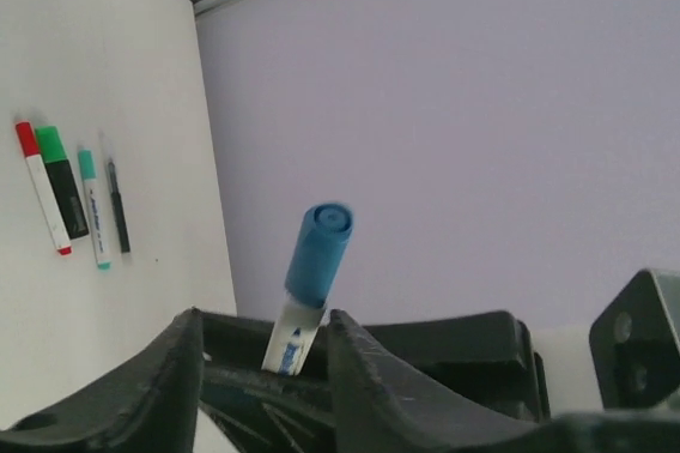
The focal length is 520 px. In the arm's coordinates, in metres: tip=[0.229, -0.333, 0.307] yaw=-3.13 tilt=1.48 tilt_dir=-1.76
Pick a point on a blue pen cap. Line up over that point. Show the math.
Blue pen cap: at (326, 230)
Where the gripper would land: (265, 322)
Offset right in the image ≈ -0.027 m, ignoring height (the point only appears right of the landing spot because of the viewpoint)
Offset up in the image ≈ 0.008 m
Image right, in the arm's axes = (cos(yaw), sin(yaw)) = (cos(-3.13), sin(-3.13)) = (-1.000, -0.012)
Image up, in the arm's axes = (-sin(yaw), cos(yaw)) = (0.012, -1.000)
Move = offset right · image right + offset up · image up = -0.027 · (-1.000, -0.012) + 0.008 · (0.012, -1.000) = (0.027, -0.008) m
Target = tip + move = (0.229, -0.333) + (0.027, -0.008) = (0.256, -0.341) m
Distance to move = √(0.027² + (-0.008)²) = 0.028 m
Lined up already (within 0.02 m)? 0.028 ≥ 0.02, so no
